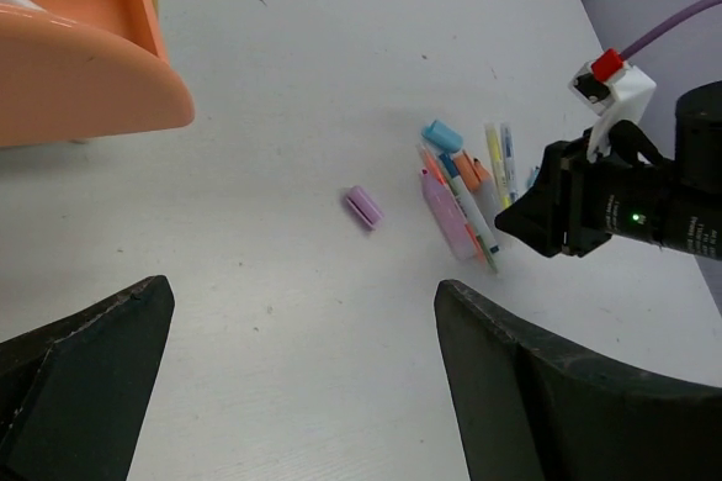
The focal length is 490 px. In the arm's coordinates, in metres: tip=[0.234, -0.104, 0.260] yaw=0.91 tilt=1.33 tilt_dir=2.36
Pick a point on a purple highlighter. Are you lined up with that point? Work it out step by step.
Purple highlighter: at (359, 201)
Where the gripper would land if it went straight down: (169, 379)
Offset right in the image ≈ 0.149 m
Offset up in the image ≈ 0.167 m
Image right, in the arm's axes = (cos(yaw), sin(yaw)) = (cos(0.91), sin(0.91)) = (0.614, 0.790)
Image up, in the arm's axes = (-sin(yaw), cos(yaw)) = (-0.790, 0.614)
Move = offset right · image right + offset up · image up = 0.149 · (0.614, 0.790) + 0.167 · (-0.790, 0.614) = (-0.040, 0.220) m
New position = tip + move = (0.234, -0.104) + (-0.040, 0.220) = (0.194, 0.116) m
Length of the move = √((-0.040)² + 0.220²) = 0.224 m
Lined up (within 0.02 m)? 0.224 ≥ 0.02, so no
